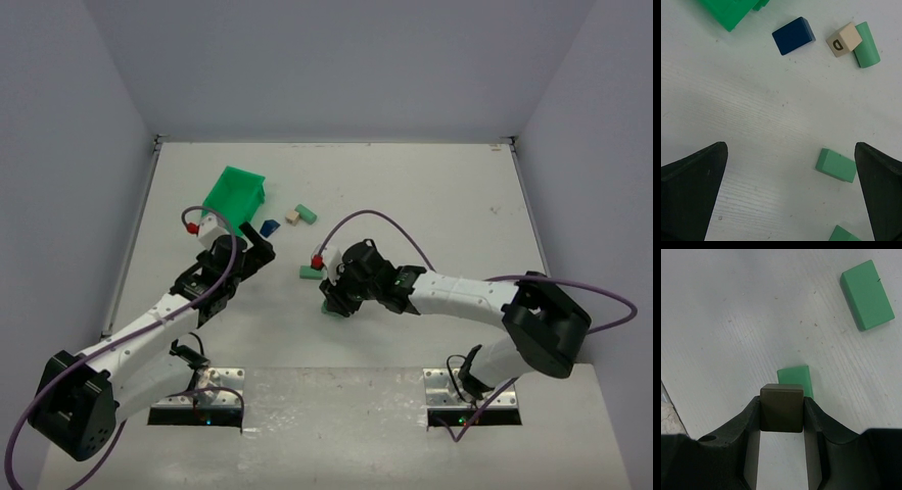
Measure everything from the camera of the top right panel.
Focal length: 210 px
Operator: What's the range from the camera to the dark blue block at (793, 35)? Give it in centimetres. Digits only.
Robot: 25.0
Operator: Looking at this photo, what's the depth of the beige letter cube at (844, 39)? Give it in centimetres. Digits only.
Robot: 26.8
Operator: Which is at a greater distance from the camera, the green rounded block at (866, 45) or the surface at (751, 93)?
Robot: green rounded block at (866, 45)
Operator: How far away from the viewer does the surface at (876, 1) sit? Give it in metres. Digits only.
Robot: 0.329
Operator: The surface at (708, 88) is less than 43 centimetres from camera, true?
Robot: Yep.
